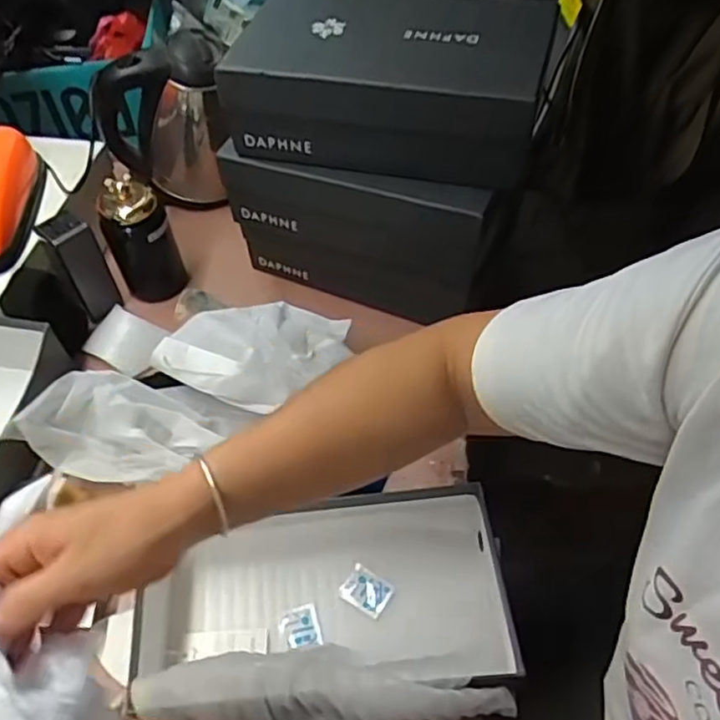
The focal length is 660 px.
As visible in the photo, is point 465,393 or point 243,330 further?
point 243,330

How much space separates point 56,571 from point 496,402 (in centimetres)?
25.9

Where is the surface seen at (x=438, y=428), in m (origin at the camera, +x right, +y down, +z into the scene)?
(0.052, 0.046, 0.444)

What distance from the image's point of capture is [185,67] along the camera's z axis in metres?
0.79

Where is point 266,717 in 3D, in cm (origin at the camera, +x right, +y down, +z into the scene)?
(-6.8, 26.1, 46.5)

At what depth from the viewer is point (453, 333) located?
0.44 meters

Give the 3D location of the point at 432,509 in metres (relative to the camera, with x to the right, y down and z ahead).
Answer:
(0.064, 0.134, 0.585)

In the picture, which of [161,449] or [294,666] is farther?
[161,449]

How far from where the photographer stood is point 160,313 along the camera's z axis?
0.81 metres

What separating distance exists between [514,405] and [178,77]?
0.64m

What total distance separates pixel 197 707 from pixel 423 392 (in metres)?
0.28

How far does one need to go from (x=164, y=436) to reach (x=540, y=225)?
24.61 inches

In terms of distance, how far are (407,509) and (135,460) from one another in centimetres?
27.4

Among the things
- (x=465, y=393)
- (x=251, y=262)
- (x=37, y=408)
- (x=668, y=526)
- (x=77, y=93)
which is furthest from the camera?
(x=77, y=93)

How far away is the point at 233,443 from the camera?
401 millimetres

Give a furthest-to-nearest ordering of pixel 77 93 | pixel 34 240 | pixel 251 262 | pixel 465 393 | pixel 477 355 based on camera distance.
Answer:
pixel 77 93 → pixel 251 262 → pixel 34 240 → pixel 465 393 → pixel 477 355

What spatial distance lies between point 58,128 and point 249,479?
84.6 centimetres

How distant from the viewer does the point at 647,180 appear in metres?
0.95

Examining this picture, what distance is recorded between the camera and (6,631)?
1.047 ft

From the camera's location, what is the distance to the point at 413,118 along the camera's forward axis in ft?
2.01

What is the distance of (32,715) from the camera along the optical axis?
301 mm

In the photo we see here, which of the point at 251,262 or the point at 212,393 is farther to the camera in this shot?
the point at 251,262

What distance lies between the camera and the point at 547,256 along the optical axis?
994mm
